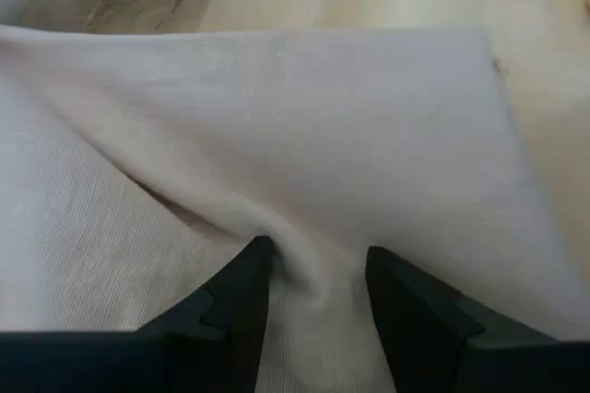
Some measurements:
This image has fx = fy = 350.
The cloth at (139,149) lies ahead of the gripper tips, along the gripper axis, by 2.2 centimeters.
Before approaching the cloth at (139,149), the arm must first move 6.1 centimeters to the left and 2.9 centimeters up.
